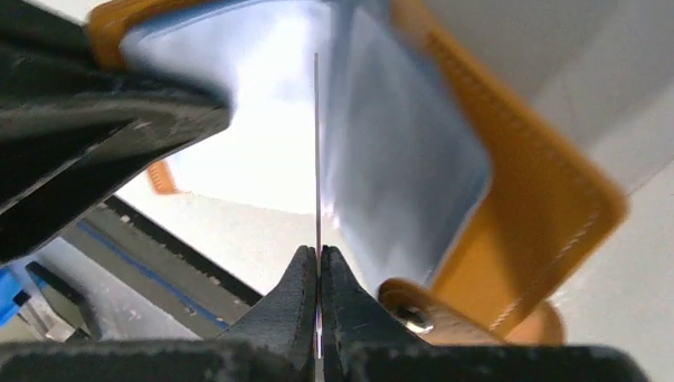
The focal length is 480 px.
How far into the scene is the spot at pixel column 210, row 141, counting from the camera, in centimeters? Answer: 16.0 cm
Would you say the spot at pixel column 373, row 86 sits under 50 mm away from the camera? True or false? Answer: False
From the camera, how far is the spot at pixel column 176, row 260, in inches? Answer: 12.9 in
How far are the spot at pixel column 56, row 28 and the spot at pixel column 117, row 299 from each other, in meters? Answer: 0.410 m
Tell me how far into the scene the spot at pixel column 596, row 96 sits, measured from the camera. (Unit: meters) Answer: 0.120 m
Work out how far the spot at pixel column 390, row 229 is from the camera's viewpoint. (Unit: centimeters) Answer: 13.7 cm
